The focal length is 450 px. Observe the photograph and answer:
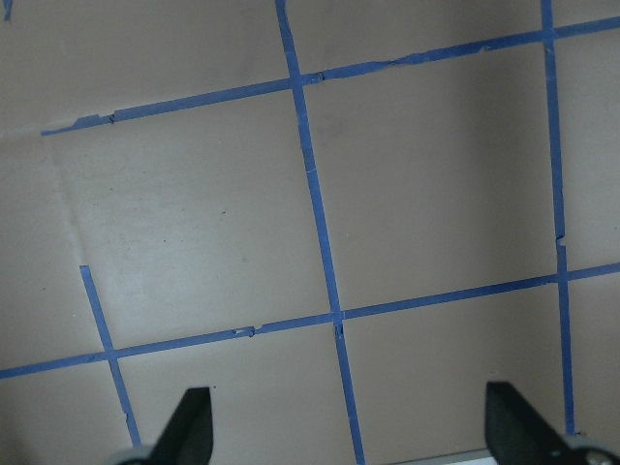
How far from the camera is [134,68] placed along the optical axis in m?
0.418

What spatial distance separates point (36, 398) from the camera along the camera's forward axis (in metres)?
0.490

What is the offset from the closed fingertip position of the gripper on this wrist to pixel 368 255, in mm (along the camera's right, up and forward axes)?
(43, 34, 301)

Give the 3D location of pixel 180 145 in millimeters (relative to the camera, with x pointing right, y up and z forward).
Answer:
(-131, 81, 434)

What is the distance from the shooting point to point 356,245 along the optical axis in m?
0.458

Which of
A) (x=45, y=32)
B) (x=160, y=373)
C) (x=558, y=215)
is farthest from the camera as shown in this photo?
(x=160, y=373)

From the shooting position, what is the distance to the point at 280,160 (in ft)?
1.437

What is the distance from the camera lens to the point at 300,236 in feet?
1.493

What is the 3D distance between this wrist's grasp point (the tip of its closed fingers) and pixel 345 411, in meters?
0.369

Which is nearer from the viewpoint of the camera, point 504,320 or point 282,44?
point 282,44

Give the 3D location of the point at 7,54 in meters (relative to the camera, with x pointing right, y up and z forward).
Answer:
(-0.287, 0.163, 0.413)

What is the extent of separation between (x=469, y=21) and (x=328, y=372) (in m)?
0.378

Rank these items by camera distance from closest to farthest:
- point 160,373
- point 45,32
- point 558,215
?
1. point 45,32
2. point 558,215
3. point 160,373

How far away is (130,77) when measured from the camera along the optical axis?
0.420 m

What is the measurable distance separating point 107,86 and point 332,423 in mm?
421

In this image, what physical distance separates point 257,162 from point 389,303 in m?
0.200

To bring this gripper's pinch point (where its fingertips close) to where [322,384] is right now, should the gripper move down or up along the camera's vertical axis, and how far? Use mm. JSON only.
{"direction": "down", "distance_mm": 110}

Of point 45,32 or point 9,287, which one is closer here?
point 45,32

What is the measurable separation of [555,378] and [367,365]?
210mm

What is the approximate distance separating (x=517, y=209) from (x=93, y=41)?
1.441 feet

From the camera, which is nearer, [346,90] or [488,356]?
[346,90]

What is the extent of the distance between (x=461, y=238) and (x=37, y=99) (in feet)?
1.428

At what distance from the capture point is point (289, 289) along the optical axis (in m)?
0.467

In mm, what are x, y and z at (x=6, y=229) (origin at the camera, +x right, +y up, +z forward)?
(-311, 1, 448)

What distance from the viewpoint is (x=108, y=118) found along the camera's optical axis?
427 millimetres

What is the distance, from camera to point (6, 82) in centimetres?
41.9

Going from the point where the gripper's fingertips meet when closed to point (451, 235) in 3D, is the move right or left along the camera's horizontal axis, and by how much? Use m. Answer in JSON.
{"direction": "right", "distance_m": 0.128}
